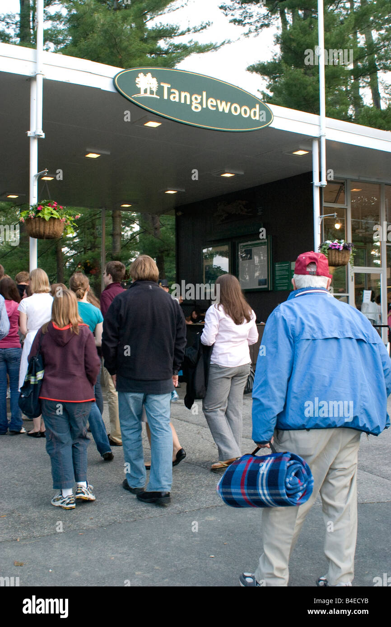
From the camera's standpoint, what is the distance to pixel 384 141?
37.1 feet

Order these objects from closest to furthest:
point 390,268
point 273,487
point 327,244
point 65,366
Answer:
1. point 273,487
2. point 65,366
3. point 327,244
4. point 390,268

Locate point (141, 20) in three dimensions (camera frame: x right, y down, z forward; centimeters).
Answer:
(-181, -985, 1981)

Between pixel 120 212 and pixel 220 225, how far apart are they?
871 cm

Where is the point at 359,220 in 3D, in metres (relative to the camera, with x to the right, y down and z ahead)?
(3.92, -2.22, 14.12)

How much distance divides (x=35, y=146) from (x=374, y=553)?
253 inches

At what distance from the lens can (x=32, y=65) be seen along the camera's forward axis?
7617 millimetres

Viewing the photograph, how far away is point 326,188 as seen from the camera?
13.7 m

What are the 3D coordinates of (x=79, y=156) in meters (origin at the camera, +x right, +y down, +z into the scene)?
(-2.34, -3.17, 11.90)

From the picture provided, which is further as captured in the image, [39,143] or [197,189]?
[197,189]

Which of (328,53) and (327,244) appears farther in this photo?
(328,53)

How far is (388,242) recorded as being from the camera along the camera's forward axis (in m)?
14.6

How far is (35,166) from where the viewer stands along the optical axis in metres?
7.83

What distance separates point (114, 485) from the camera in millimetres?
5059

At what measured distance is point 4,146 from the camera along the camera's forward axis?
11156 millimetres

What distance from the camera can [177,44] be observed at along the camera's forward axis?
20547 millimetres

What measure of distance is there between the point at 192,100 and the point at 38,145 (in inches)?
155

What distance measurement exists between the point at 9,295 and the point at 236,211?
28.6ft

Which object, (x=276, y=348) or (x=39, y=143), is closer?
(x=276, y=348)

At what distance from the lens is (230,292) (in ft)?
18.1

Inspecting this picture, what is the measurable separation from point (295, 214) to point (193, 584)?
11.0 metres

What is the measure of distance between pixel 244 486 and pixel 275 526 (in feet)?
0.83

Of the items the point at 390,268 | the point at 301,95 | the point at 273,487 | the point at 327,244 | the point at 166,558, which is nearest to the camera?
the point at 273,487
